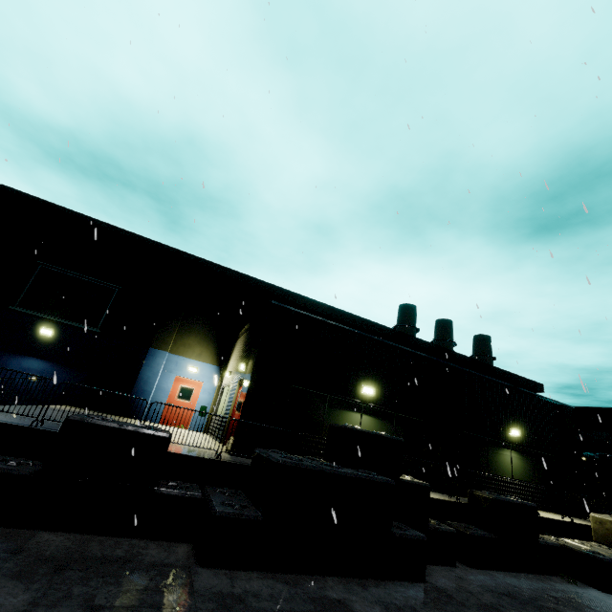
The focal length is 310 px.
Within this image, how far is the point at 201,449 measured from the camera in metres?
8.80

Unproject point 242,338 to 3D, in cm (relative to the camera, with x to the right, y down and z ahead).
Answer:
(-326, 169, 1566)

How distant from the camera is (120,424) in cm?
625

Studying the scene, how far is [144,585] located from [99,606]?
72 centimetres

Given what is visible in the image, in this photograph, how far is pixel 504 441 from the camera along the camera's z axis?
1381 centimetres

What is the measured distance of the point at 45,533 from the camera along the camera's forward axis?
17.1 ft

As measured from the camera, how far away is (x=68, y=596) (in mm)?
3793

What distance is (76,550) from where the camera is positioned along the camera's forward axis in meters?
4.88

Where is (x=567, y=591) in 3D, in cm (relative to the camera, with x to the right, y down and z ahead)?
(696, 759, 814)

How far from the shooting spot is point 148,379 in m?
15.7

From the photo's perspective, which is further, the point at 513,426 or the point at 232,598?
the point at 513,426

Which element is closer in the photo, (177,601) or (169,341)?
(177,601)

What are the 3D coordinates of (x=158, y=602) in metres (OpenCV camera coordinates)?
(-1.95, 3.92, 4.04)

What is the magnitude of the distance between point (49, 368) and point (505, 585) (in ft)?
62.5

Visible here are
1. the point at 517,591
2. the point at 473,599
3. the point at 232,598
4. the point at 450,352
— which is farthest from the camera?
the point at 450,352

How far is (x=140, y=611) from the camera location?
3801mm

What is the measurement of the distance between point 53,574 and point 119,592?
0.96m

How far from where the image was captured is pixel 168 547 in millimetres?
5672

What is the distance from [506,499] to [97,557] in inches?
425

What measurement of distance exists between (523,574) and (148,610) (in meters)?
10.4

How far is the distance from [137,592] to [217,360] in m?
13.7

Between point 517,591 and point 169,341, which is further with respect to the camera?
point 169,341

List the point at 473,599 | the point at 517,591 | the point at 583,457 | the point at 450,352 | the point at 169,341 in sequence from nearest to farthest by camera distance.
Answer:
the point at 473,599, the point at 517,591, the point at 169,341, the point at 450,352, the point at 583,457
